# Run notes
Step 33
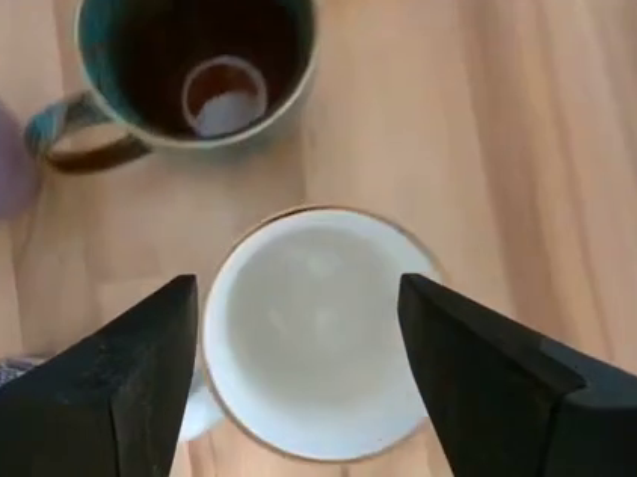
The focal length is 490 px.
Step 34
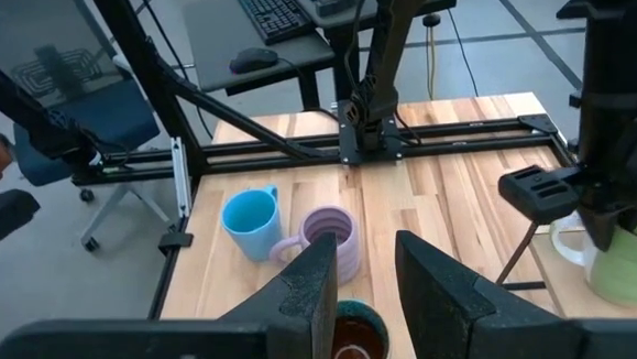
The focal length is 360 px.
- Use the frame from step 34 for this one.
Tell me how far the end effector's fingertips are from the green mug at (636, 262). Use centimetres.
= 32.4
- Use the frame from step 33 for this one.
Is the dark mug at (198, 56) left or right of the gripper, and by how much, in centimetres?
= left: 4.5
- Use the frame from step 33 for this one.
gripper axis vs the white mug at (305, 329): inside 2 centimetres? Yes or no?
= No.
